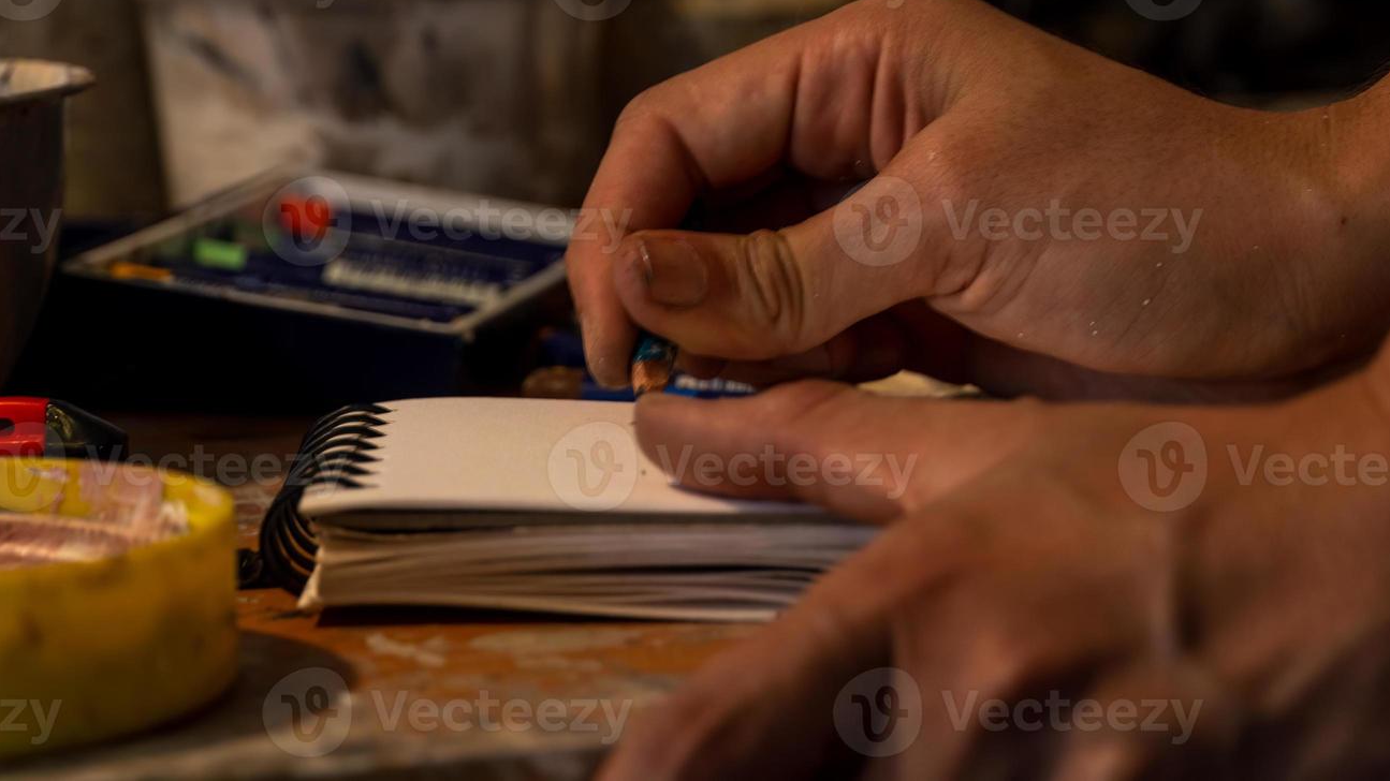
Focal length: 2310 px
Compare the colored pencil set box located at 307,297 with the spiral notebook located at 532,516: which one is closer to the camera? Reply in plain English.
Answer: Weighing the colored pencil set box located at 307,297 against the spiral notebook located at 532,516 for camera distance, the nearer is the spiral notebook.
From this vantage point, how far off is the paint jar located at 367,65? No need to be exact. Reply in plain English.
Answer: From where the picture was taken, the paint jar located at 367,65 is about 60 centimetres away.
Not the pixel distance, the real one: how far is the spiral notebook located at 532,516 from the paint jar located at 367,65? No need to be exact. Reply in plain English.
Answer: A string stretched from the spiral notebook located at 532,516 to the paint jar located at 367,65 would measure 25 centimetres.
